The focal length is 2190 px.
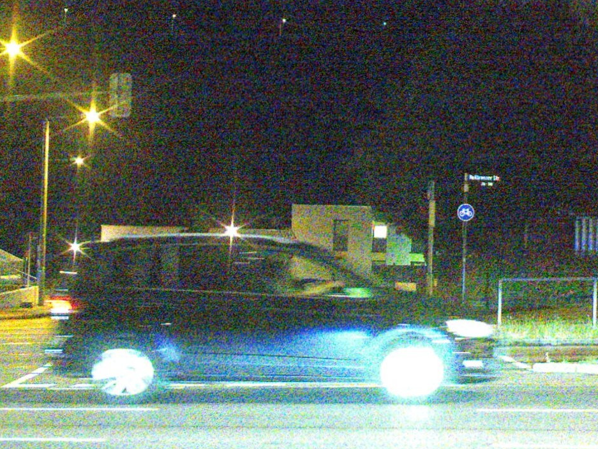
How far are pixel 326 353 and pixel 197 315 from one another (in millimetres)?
1297

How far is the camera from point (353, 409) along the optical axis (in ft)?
67.7

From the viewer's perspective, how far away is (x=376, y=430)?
1835 centimetres

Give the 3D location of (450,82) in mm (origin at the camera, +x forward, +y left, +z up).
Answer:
(60327, -4189, 3886)

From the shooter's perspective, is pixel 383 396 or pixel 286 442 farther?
pixel 383 396

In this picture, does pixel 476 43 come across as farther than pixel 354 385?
Yes

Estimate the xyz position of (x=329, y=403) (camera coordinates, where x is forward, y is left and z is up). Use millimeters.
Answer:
(21316, -301, -1730)

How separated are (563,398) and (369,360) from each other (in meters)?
2.04

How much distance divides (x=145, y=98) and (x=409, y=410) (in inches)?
1309

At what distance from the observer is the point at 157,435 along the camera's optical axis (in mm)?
17832

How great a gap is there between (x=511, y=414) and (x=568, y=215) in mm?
51625

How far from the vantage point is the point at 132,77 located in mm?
53166

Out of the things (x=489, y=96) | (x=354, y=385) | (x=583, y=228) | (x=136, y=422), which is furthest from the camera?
(x=583, y=228)

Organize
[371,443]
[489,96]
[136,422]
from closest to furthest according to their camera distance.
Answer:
[371,443]
[136,422]
[489,96]

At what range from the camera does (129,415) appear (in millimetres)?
19840

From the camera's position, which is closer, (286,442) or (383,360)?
(286,442)

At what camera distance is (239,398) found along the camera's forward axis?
850 inches

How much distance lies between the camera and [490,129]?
58051mm

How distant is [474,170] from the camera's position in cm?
5846

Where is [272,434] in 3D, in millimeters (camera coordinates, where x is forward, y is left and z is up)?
(17955, 218, -1712)

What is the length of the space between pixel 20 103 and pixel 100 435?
35696mm

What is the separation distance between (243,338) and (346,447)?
4.27m

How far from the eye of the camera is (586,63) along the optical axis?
5833 centimetres
